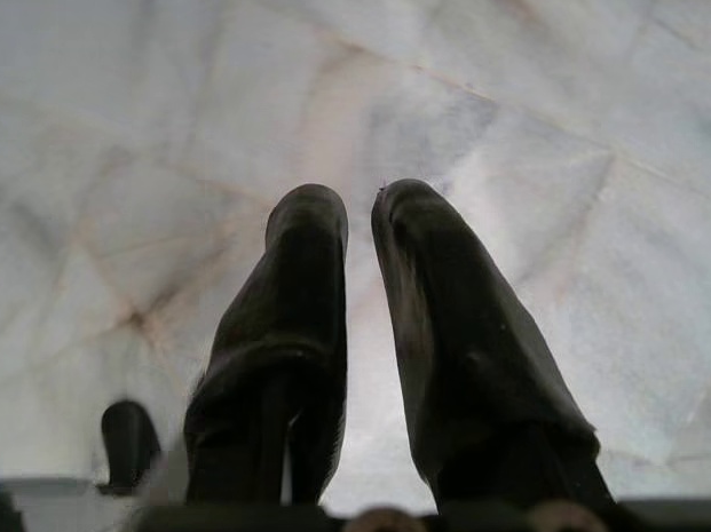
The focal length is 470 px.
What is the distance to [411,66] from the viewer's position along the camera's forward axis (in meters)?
0.64

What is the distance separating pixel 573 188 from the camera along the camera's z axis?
0.66 m

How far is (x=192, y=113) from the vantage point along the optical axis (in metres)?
0.62

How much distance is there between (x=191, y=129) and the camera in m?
0.62

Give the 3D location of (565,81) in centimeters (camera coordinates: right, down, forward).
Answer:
(29.7, -26.2, 65.2)

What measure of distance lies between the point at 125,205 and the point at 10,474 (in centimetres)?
40.3

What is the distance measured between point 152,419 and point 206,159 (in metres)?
0.36

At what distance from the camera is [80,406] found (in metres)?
0.63

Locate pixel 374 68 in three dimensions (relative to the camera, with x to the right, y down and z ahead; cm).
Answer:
(2.6, -27.4, 63.4)

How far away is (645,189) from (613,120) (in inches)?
4.31

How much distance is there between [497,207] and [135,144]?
1.673ft

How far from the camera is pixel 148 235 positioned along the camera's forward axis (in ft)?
2.05

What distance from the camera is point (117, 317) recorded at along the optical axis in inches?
24.65

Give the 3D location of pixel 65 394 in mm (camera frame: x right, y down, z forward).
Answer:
(-399, 176, 627)

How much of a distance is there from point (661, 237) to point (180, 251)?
68.5cm

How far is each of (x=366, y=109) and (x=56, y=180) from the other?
1.435ft

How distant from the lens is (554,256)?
662mm

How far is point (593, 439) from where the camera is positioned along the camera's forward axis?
0.280 ft
